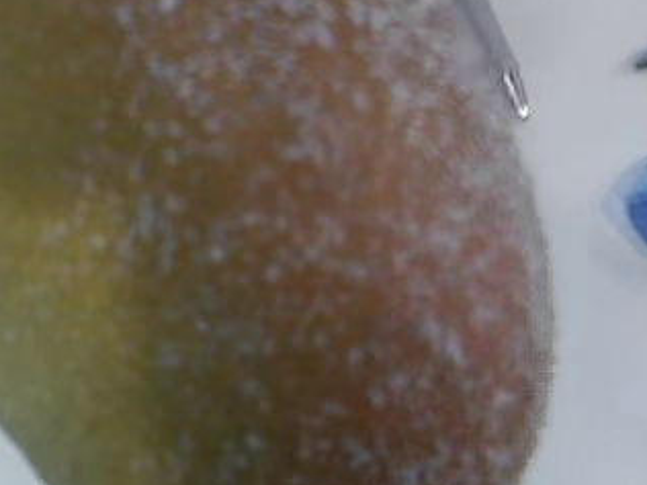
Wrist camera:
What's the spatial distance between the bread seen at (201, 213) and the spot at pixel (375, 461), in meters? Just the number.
0.024

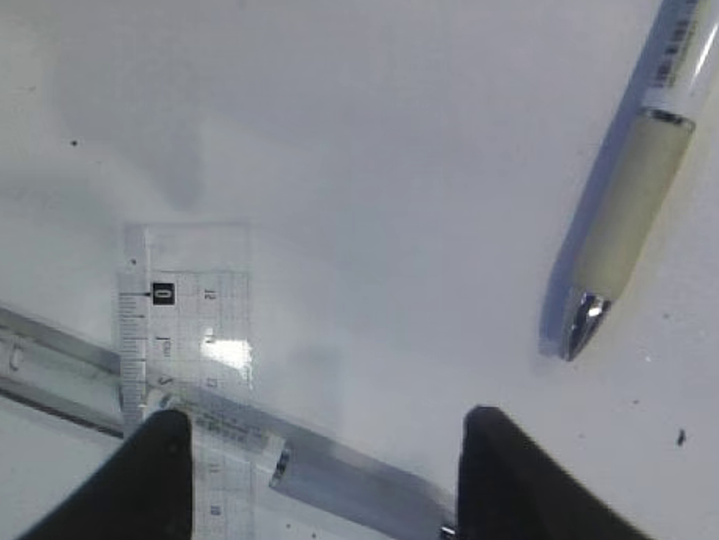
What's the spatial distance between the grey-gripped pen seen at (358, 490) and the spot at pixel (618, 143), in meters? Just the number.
0.096

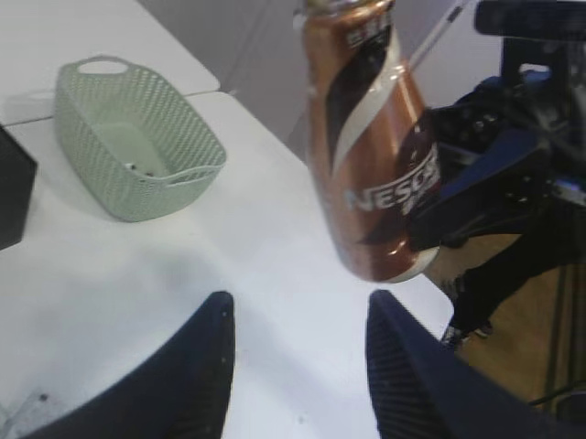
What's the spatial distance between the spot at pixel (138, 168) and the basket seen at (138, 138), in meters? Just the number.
0.063

